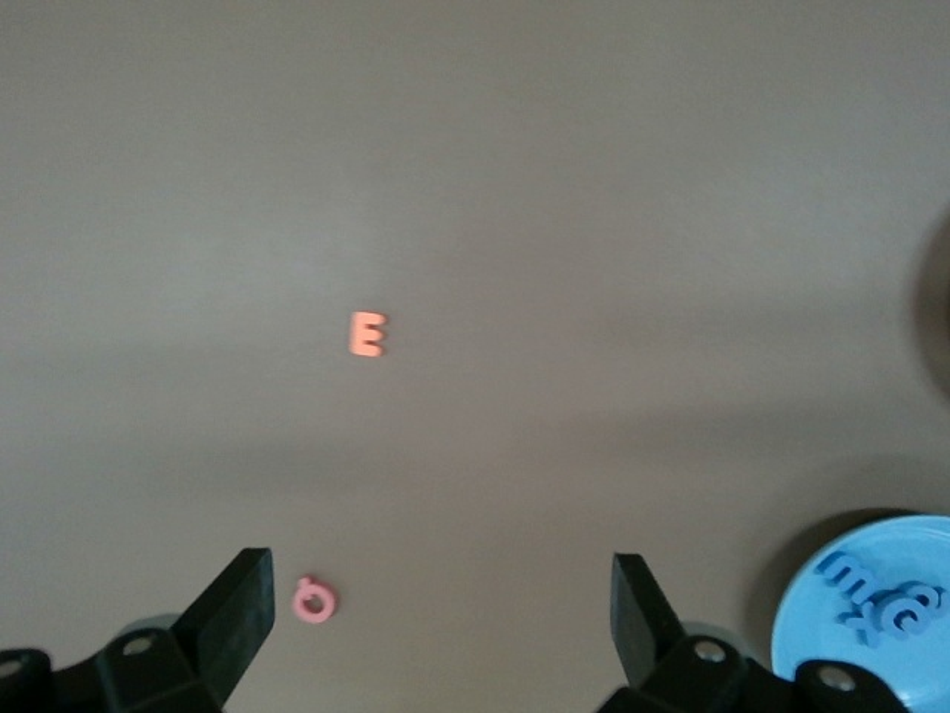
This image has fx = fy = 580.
- gripper lateral delta to the small pink letter at pixel column 313, row 602 (centimetres): left: 12.3
- vertical aim offset for the small pink letter at pixel column 313, row 602, gripper frame (centimetres): down: 15.5
- forward distance from the gripper tips along the tool axis to the small pink letter at pixel column 313, row 602 (centimetres): 28.2
